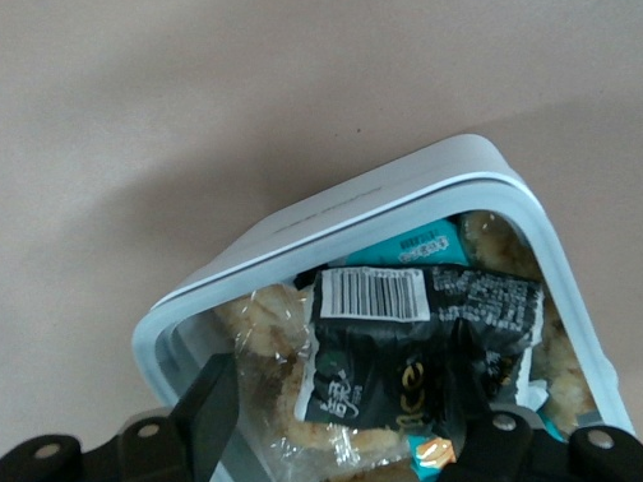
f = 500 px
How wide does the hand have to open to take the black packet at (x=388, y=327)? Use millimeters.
66 millimeters.

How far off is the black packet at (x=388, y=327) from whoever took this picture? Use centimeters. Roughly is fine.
15 centimeters.

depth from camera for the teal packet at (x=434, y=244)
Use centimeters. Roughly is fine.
17 centimeters.

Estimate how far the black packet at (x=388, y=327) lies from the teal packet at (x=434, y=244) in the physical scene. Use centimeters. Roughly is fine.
3 centimeters.

